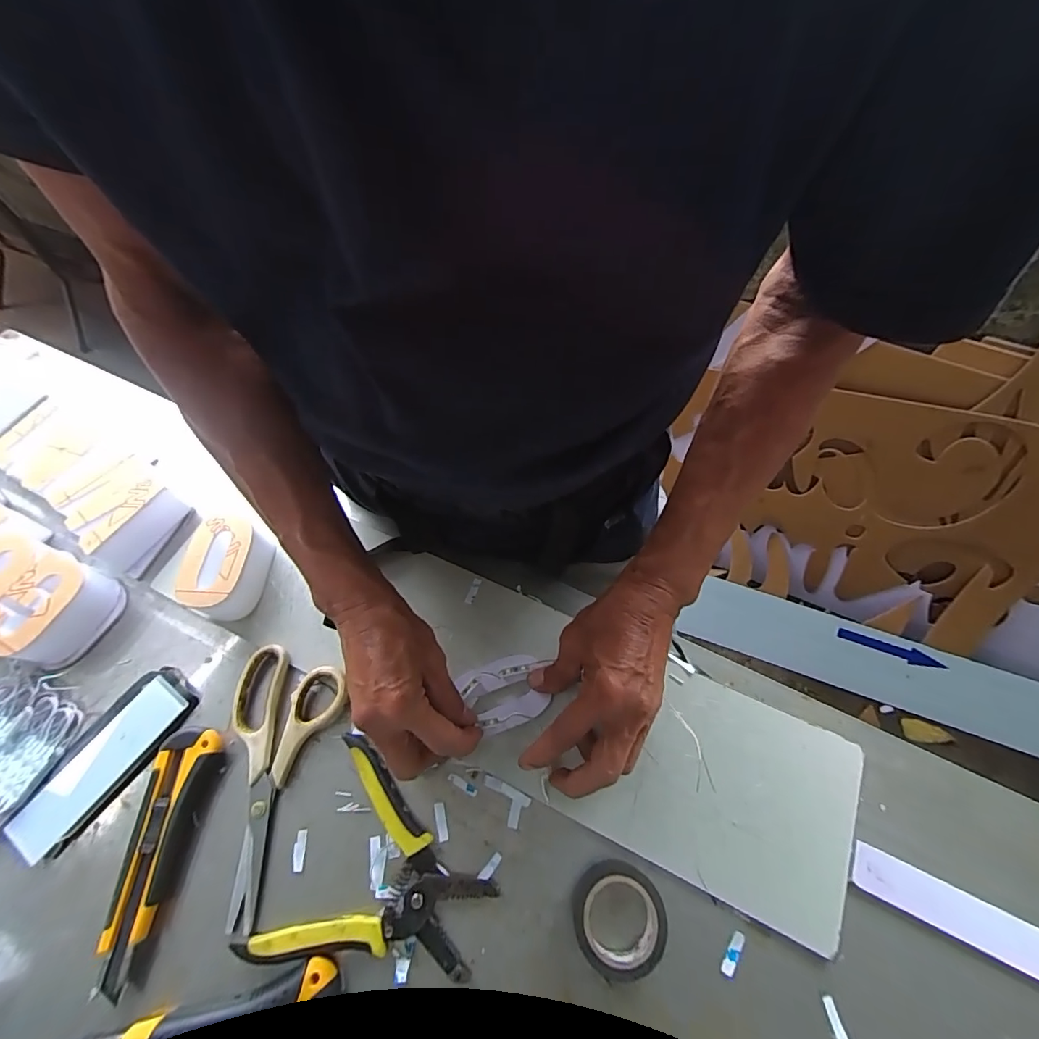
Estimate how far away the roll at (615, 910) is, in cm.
31.9
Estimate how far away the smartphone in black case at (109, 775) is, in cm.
37.6
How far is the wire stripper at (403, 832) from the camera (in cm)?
33.5
